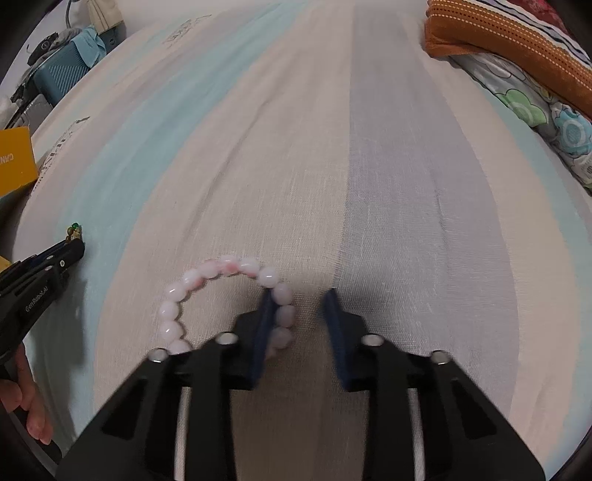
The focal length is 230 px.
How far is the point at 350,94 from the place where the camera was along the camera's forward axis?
21.6 centimetres

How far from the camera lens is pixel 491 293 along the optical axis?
11.7cm

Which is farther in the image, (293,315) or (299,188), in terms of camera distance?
(299,188)

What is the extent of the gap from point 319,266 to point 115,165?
8.94 inches

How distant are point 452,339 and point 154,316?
0.177 m

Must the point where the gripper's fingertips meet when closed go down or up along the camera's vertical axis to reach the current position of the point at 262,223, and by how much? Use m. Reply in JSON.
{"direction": "up", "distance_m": 0.047}

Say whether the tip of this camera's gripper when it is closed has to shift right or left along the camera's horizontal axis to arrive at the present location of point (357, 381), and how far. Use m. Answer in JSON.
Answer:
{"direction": "right", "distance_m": 0.017}

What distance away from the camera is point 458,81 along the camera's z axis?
291 millimetres

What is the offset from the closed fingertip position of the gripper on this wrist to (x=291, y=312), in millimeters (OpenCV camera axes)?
(-7, 0, -16)

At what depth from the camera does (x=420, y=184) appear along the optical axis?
0.513 ft

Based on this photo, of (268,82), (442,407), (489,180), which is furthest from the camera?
(268,82)

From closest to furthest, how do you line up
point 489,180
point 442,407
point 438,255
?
point 442,407 < point 438,255 < point 489,180

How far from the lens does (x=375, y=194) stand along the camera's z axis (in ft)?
0.489

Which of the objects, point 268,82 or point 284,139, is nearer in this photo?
point 284,139

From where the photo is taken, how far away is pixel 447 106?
0.752ft

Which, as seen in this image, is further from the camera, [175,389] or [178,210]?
[178,210]

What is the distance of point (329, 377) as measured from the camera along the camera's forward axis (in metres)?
0.100

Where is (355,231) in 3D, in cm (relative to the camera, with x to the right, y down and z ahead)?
(3.2, -0.6, 13.6)

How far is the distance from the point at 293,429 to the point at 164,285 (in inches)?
4.26

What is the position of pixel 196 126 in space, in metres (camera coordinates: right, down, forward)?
(-0.104, -0.113, 0.186)

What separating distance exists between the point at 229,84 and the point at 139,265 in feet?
0.774

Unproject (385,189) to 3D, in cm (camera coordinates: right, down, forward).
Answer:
(5.9, -3.6, 15.2)

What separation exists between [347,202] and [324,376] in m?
0.105

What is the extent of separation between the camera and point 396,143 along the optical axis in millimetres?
178

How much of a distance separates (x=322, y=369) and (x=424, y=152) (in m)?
0.192

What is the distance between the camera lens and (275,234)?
0.133 metres

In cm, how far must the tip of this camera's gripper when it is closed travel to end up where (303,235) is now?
4.0
